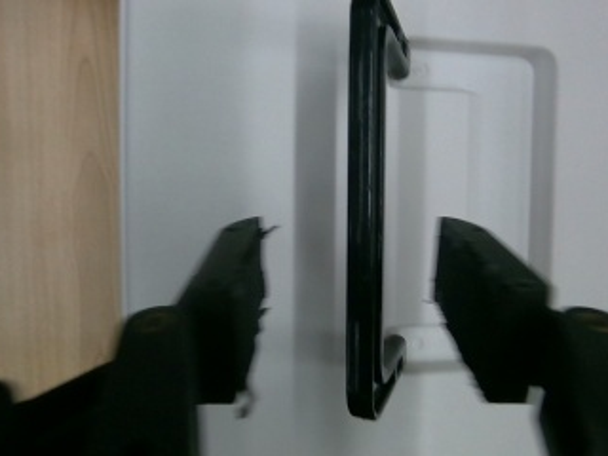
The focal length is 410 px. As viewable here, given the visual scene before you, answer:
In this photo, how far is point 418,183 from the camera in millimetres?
166

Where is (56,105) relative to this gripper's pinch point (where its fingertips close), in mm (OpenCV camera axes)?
(-168, -85, 150)

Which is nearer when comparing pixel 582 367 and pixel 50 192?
pixel 582 367

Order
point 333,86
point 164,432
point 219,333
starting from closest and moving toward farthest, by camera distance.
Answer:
point 164,432 < point 219,333 < point 333,86

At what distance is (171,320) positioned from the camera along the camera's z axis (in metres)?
0.068

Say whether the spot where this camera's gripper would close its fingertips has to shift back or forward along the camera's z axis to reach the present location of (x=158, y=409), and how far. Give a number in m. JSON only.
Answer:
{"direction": "back", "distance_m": 0.060}

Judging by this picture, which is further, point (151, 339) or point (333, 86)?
point (333, 86)

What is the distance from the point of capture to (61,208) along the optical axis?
0.264m

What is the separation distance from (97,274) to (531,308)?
262 millimetres

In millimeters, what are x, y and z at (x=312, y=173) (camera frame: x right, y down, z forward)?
(3, -20, 150)

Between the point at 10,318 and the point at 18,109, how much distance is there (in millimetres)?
132

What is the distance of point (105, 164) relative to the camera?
266 mm

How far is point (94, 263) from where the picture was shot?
26.7 centimetres

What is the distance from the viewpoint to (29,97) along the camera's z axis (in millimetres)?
260

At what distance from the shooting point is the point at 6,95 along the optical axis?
25.9cm

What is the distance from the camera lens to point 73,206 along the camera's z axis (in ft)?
0.869

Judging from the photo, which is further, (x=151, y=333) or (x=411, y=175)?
(x=411, y=175)

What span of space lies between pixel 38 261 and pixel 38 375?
74 millimetres

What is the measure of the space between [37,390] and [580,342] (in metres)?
0.309

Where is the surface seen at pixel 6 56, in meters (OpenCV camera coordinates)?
(-0.183, -0.106, 0.258)

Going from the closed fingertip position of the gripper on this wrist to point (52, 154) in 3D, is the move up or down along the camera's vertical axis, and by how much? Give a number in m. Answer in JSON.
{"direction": "up", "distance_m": 0.055}

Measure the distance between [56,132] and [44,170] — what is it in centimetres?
2.5

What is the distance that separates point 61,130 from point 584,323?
29.0cm

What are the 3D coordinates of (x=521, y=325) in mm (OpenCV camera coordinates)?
(39, 18, 73)

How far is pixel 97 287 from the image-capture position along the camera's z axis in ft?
0.880

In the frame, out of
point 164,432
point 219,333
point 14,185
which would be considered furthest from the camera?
point 14,185

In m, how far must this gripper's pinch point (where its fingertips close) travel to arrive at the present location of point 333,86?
0.070
